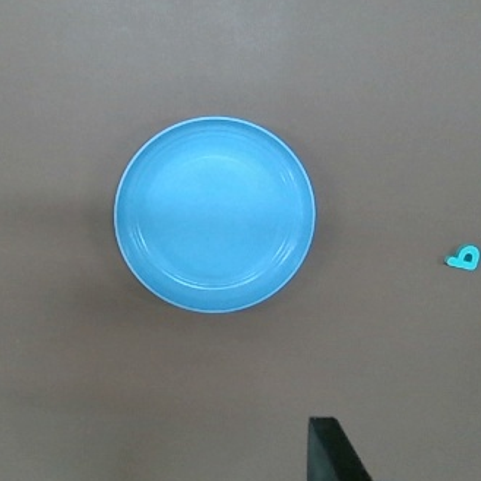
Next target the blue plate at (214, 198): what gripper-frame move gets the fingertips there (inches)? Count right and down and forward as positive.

[1.8, -1.7, 16.1]

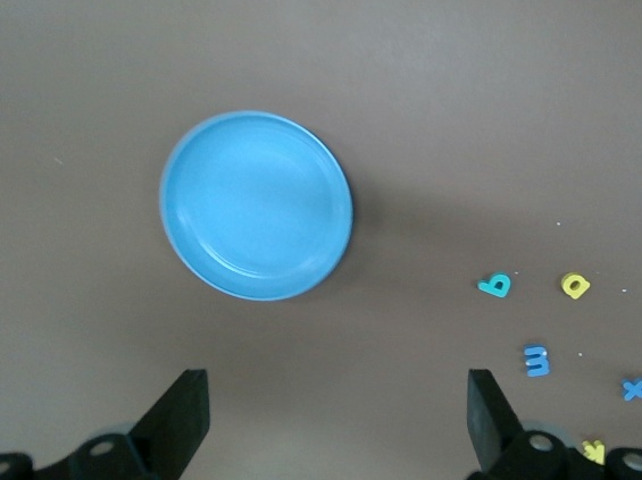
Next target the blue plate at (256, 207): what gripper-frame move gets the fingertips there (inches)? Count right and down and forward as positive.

[-4.2, -1.6, 12.0]

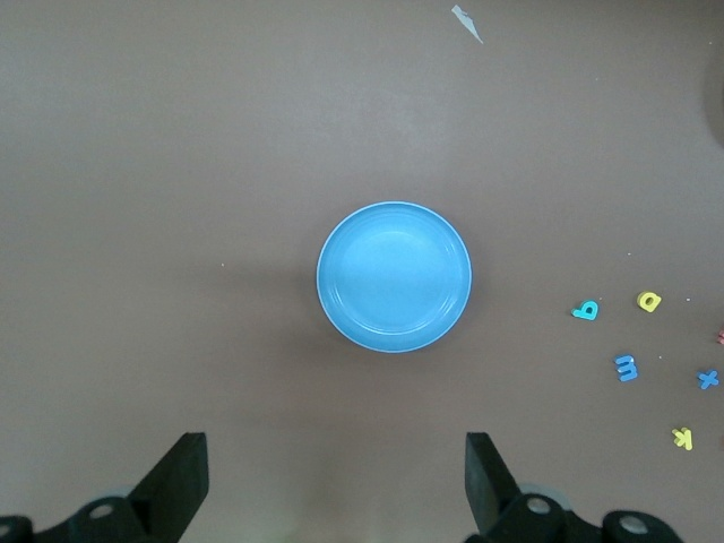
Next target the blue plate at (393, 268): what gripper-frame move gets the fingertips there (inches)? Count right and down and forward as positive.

[1.8, -1.4, 16.3]

